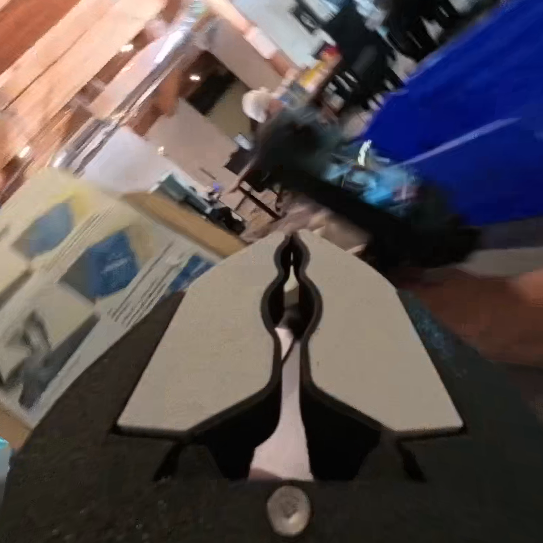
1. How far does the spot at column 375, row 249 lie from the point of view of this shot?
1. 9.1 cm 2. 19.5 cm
2
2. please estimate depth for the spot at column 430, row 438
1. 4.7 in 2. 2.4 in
2
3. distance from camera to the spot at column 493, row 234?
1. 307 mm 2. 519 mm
1
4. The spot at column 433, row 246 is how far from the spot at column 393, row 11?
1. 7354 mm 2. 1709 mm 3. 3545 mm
3
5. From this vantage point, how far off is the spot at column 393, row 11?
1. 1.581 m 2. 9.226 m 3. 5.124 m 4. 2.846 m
4
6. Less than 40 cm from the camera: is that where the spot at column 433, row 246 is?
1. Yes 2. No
1
